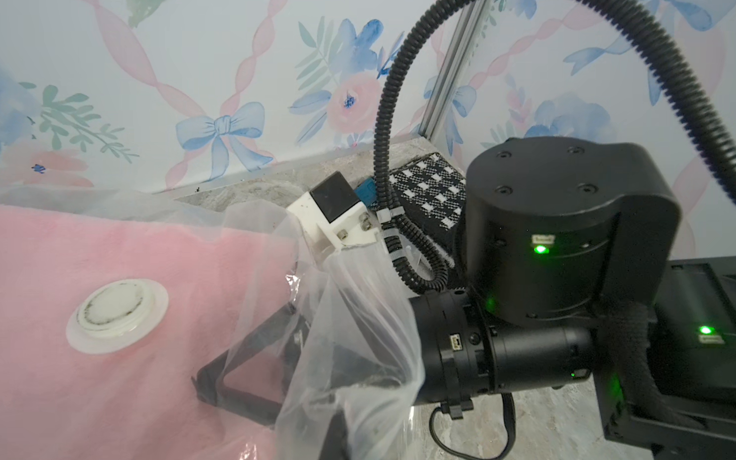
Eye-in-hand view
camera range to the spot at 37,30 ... 33.3 cm.
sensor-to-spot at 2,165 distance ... 37.5 cm.
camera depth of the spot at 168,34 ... 40.8 cm.
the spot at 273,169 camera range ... 61.2 cm.
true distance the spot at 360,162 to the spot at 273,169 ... 17.9 cm.
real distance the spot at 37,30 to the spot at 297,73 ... 31.8 cm.
